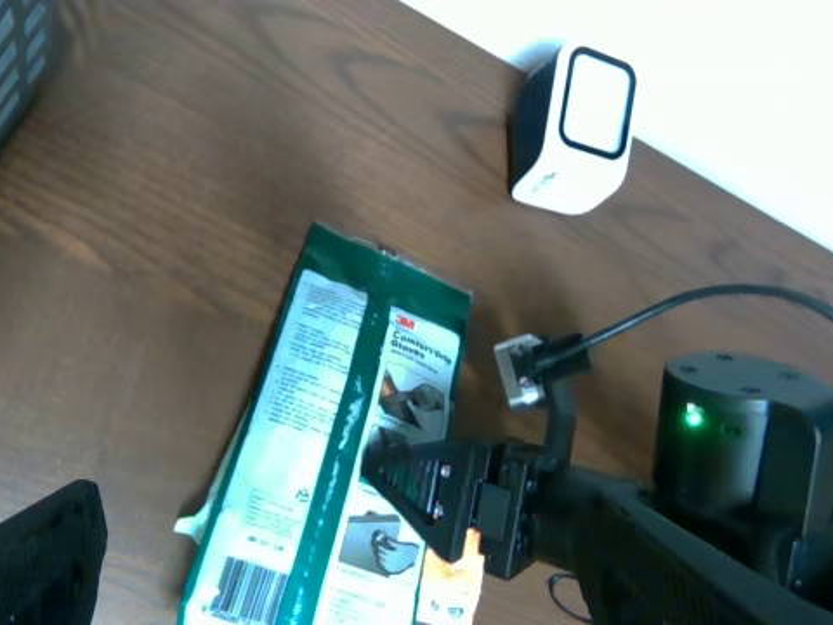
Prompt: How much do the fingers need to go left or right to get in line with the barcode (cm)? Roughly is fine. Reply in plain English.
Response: Maybe 5 centimetres to the left.

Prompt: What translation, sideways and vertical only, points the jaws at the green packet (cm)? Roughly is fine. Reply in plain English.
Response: Slide 1 centimetre to the left and 21 centimetres down.

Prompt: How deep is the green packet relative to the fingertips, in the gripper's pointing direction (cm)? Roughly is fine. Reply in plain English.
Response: Looks like 17 centimetres.

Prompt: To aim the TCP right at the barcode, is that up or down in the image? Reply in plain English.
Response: The gripper should go down.

